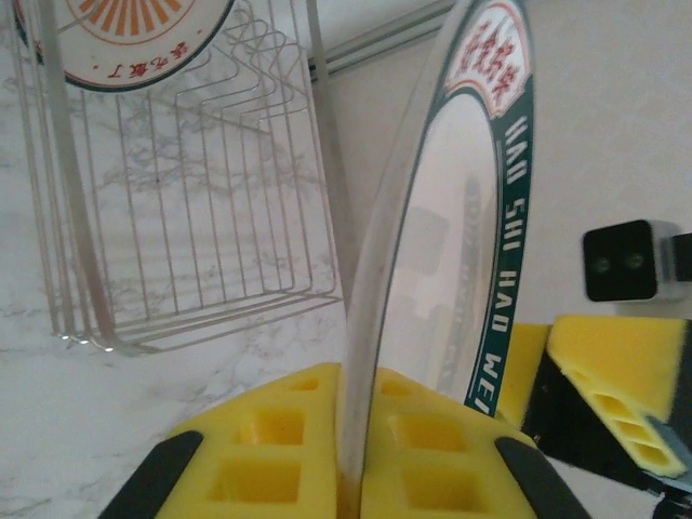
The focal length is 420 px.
**Question:** Find the depth of pixel <210, 278>.
(a) 30.2 inches
(b) 17.4 inches
**Answer:** b

**Question:** What depth would a depth sensor at the camera report for pixel <141, 247>?
(a) 10.0 inches
(b) 14.8 inches
**Answer:** b

**Question:** What is the depth value of pixel <67, 163>?
(a) 24.8 inches
(b) 14.9 inches
(c) 9.0 inches
(d) 5.4 inches
**Answer:** c

**Question:** Find the depth of pixel <132, 353>.
(a) 3.6 inches
(b) 13.2 inches
(c) 6.9 inches
**Answer:** b

**Question:** Tell me how far it is between pixel <132, 353> and pixel <210, 278>.
(a) 4.8 inches
(b) 2.3 inches
**Answer:** a

